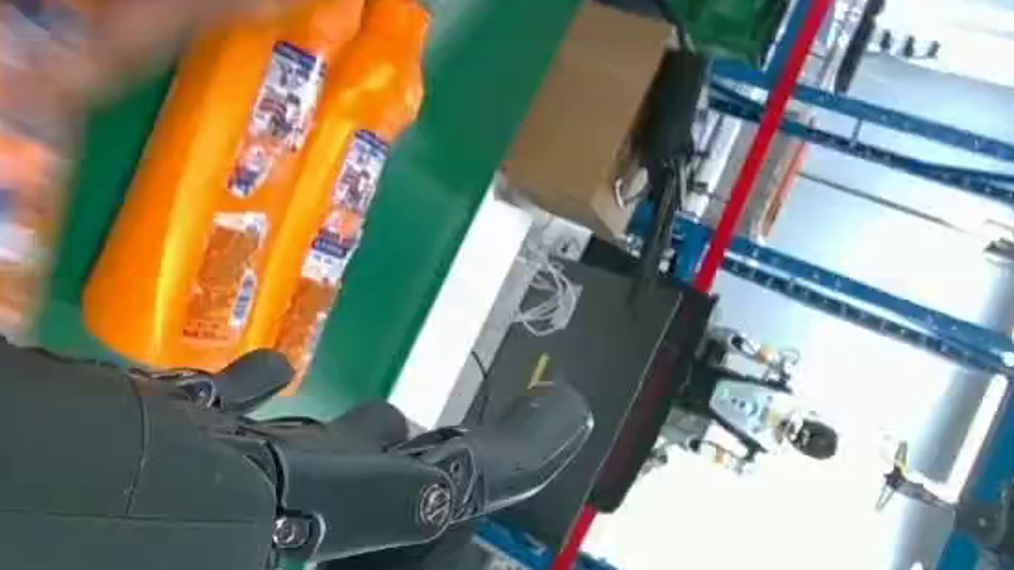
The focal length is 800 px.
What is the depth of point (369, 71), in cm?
48.5
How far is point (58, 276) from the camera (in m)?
0.409
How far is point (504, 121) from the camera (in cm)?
84.5
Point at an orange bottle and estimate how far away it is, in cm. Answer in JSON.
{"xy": [174, 274], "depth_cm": 39.3}
